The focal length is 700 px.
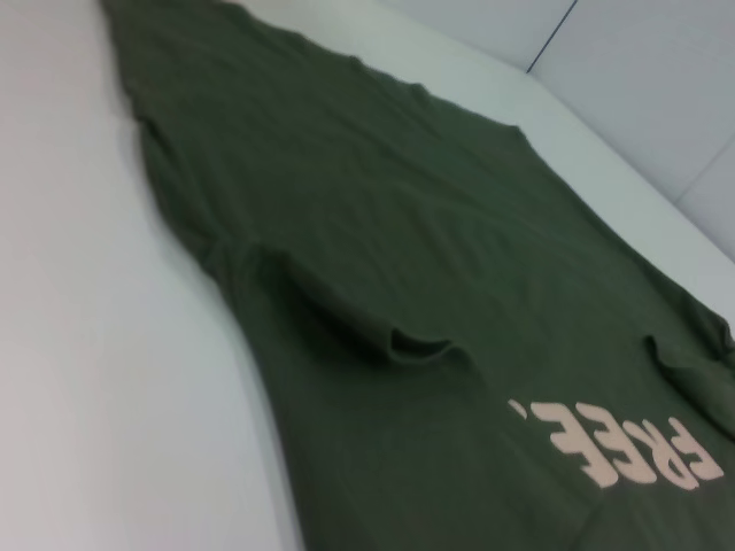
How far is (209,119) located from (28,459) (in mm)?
288

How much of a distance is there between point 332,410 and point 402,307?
11.6 centimetres

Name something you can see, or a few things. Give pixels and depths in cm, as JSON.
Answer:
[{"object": "shirt", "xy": [438, 265], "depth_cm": 46.4}]

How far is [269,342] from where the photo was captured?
12.31 inches

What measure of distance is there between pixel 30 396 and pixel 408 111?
1.744ft

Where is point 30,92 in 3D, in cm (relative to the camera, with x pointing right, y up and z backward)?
(-17.6, 10.1, -37.9)

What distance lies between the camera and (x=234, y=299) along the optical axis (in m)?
0.325

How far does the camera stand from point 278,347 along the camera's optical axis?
31.3 centimetres

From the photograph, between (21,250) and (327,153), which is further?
(327,153)

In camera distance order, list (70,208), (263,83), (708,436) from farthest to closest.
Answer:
(263,83) > (708,436) > (70,208)

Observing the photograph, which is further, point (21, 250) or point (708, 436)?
point (708, 436)

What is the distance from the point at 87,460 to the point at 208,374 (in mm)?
65

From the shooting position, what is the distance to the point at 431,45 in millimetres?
1023

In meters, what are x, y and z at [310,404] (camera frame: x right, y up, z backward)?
(-0.021, -0.052, -0.294)

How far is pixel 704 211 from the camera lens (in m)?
1.002

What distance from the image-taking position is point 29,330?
0.256 m

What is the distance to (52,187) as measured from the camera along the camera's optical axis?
1.068 ft

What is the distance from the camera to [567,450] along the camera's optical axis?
1.222ft
